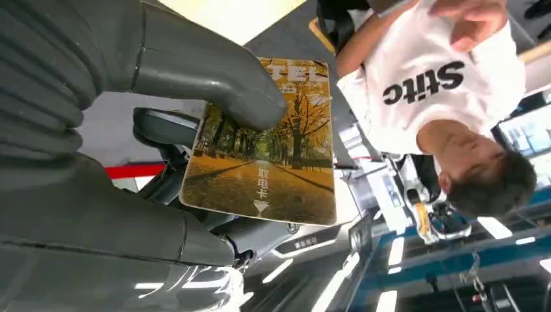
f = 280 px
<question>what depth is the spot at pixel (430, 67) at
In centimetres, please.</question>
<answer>approx. 80.1 cm</answer>
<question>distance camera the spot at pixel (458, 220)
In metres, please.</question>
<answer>approx. 1.846 m</answer>
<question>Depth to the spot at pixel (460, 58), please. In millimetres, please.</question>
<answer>approx. 768 mm</answer>
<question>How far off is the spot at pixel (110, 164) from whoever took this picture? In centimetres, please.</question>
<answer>approx. 291.2 cm</answer>
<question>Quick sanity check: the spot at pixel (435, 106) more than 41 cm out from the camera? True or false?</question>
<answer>true</answer>
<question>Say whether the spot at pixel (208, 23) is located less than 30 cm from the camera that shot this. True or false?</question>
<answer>false</answer>
